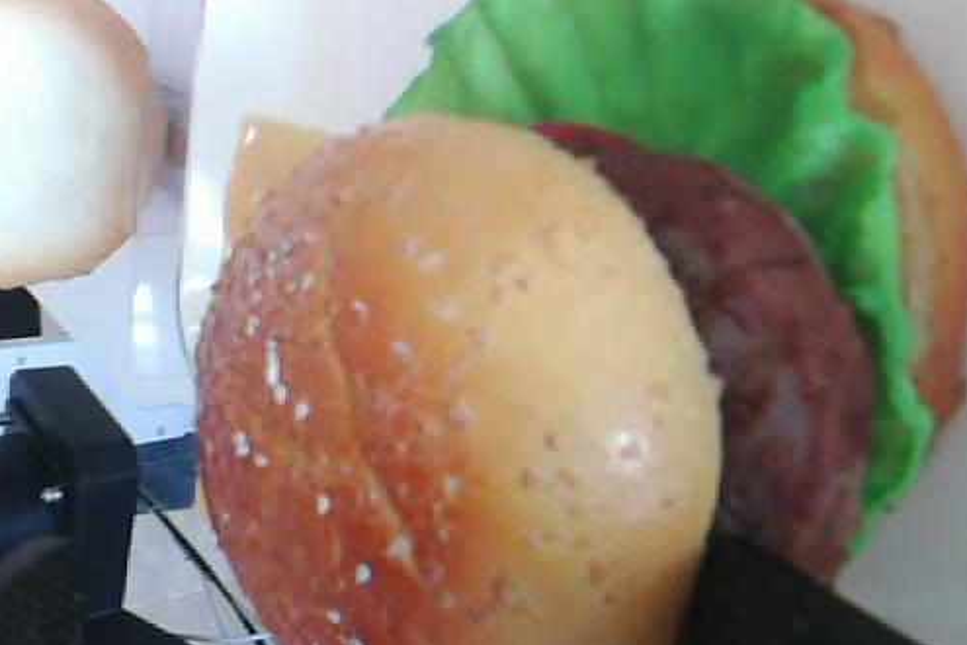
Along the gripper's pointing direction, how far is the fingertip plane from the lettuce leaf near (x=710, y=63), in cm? 4.3 centimeters
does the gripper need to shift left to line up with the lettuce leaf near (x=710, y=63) No
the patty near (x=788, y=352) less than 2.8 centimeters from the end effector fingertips No
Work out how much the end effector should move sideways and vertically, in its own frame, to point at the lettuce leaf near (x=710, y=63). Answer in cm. 4.7 centimeters right and 6.3 centimeters up
